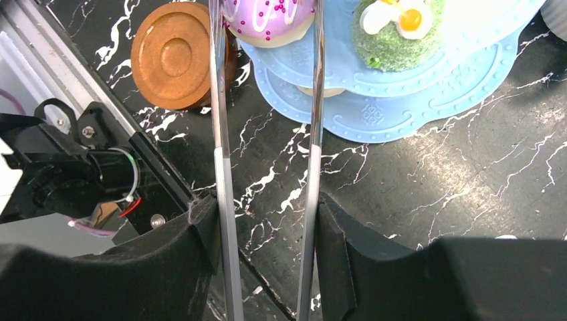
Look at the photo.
Prompt: With the brown saucer seen at (170, 46) as the goal, is the required motion of the green cake seen at (390, 53) to the left or to the right in the image?
Response: left

Prompt: If the brown saucer seen at (170, 46) stays put, does the green cake seen at (390, 53) need a nudge closer to the camera or farther from the camera to meet it?
Response: farther

